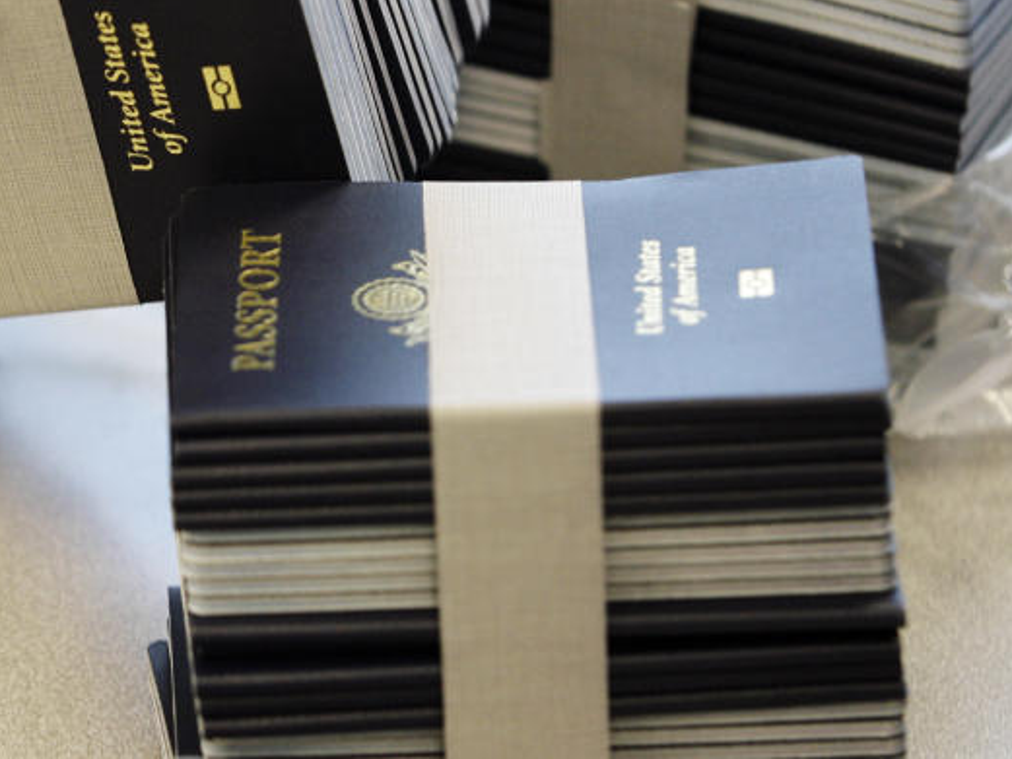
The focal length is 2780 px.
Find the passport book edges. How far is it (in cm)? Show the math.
Pixel: (647, 263)
Edges: (169, 315), (875, 286)
Apparent size = sqrt((875 - 169)^2 + (315 - 286)^2) = 707 px
Actual size ≈ 11.8 cm
Depth = focal length * actual size / apparent size = 2780 * 11.8 / 707 = 46.4 cm
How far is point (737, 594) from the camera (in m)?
0.453
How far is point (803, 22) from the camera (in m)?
0.539
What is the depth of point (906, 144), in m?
0.543
